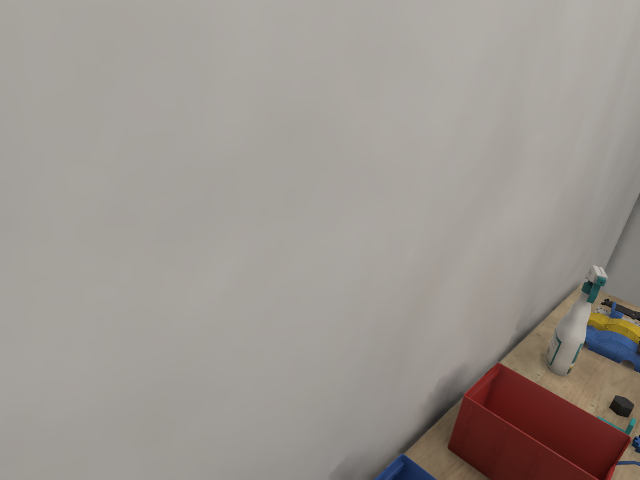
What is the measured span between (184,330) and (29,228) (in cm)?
13.1

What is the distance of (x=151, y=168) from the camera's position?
0.26 meters

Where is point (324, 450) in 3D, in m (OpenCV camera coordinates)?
(0.006, 0.263, 0.585)

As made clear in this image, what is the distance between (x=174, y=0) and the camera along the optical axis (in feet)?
0.77

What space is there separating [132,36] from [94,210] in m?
0.09

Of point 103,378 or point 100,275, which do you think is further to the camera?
point 103,378

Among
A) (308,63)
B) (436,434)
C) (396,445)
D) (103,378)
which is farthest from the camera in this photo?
(436,434)

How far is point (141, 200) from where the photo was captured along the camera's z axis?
263 millimetres

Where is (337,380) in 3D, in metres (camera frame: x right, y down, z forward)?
(0.020, 0.161, 0.536)

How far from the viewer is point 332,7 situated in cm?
31.3

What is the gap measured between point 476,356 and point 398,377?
36.6 cm

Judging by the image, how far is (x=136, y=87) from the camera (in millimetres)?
237

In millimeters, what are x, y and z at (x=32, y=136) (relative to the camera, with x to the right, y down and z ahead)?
(-130, -47, 211)

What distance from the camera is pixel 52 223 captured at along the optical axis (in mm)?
232

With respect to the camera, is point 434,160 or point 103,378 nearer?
point 103,378

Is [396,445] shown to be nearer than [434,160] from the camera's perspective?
No

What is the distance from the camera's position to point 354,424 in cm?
62.5

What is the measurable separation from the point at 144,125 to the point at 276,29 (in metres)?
0.10

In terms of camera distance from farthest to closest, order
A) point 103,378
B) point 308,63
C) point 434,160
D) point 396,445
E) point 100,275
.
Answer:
point 396,445 → point 434,160 → point 308,63 → point 103,378 → point 100,275

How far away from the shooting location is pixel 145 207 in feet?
0.88

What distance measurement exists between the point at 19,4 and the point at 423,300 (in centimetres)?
54.7

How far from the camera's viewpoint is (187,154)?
27.4 centimetres

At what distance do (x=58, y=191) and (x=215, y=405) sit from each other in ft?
0.75
